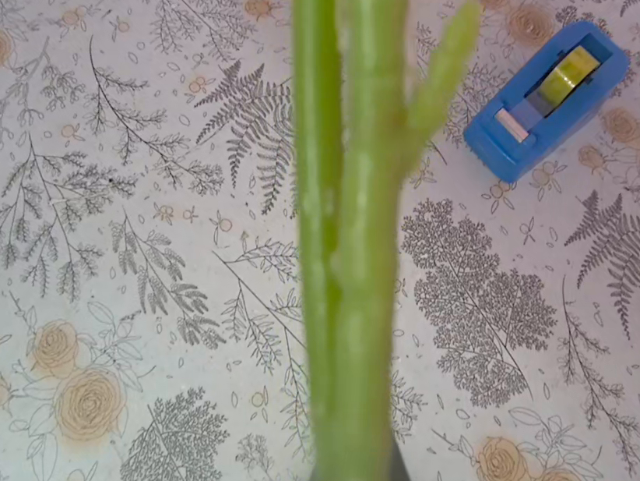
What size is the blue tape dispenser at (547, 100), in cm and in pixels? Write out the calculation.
Real span ~ 12.7 cm
Endpoints: (486, 164), (608, 38)
Span in pixels = sqrt((608 - 486)**2 + (164 - 38)**2) = 175 px
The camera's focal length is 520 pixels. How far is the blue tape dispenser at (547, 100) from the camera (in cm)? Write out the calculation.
Distance from the camera = focal length * real span / span in pixels = 520 * 12.7 / 175 = 37.7 cm
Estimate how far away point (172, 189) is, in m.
0.372
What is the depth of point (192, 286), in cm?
34.9
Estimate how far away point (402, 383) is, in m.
0.336
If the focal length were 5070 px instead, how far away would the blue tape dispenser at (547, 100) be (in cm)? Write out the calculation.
Distance from the camera = focal length * real span / span in pixels = 5070 * 12.7 / 175 = 367.9 cm
